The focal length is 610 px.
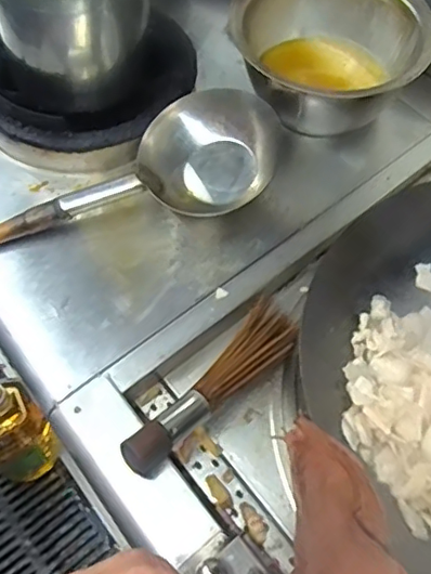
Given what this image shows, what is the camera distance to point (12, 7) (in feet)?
2.545

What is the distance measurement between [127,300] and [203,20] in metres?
0.701

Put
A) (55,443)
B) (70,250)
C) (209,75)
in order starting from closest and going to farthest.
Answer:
(70,250)
(209,75)
(55,443)

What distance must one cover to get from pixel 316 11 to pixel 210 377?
2.022ft

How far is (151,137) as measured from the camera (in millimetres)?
873

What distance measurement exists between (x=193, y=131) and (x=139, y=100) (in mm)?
97

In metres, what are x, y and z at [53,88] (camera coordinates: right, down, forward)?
(-0.239, -0.292, 0.873)

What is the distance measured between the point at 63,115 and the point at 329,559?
2.146ft

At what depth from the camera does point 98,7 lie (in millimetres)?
749

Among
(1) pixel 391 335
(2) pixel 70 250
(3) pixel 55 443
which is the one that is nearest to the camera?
(1) pixel 391 335

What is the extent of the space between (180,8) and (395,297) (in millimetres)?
788

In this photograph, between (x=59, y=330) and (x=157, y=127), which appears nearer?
(x=59, y=330)

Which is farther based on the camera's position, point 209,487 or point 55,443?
point 55,443

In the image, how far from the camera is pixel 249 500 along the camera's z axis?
2.419 ft

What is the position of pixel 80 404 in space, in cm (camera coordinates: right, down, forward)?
(-15.4, 13.2, 72.8)

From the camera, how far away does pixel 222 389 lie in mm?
735

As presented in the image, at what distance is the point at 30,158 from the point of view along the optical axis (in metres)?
0.858

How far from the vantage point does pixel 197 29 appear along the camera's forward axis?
1.190 m

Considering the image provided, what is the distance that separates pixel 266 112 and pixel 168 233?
22.2 cm

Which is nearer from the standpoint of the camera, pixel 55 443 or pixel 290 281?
pixel 290 281

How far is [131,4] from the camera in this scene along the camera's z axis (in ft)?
2.654

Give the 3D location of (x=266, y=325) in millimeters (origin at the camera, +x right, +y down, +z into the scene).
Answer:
(65, 46, 782)

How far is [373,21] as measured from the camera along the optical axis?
93.8 centimetres
